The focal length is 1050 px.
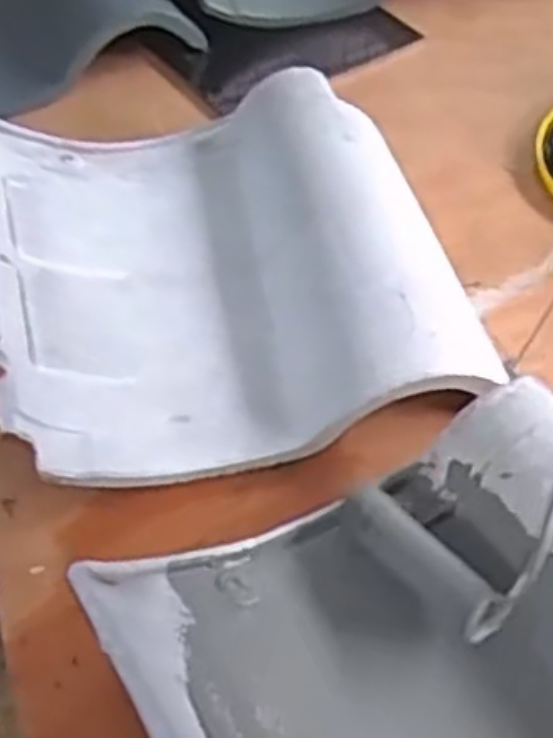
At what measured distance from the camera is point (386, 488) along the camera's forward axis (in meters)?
0.580

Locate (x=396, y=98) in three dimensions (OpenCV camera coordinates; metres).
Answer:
(0.099, -0.224, 0.879)

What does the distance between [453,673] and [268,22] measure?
62.3 centimetres

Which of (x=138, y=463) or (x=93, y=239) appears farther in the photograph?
(x=93, y=239)

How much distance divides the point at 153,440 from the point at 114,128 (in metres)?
0.374

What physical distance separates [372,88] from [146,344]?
34.8 cm

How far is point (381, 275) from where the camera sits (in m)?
0.659

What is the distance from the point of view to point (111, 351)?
667 millimetres

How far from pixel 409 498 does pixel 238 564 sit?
10.1cm

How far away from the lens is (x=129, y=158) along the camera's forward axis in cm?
81.2

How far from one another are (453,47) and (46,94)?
353 mm

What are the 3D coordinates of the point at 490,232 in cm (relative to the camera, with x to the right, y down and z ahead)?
(15.5, -9.9, 76.6)

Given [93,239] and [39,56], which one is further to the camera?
[39,56]

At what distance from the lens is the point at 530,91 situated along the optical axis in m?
0.874

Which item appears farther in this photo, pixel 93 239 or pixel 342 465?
pixel 93 239

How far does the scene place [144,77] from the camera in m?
0.906

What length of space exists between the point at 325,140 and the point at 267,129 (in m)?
0.059

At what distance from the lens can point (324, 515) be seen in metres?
0.578

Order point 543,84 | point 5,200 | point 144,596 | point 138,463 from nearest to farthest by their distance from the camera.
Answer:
point 144,596
point 138,463
point 5,200
point 543,84

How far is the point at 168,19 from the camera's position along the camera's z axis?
2.988 feet

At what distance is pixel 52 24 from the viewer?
3.037ft

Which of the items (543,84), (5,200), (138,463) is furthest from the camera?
(543,84)

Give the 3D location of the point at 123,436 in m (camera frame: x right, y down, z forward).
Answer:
(-0.091, 0.041, 0.625)
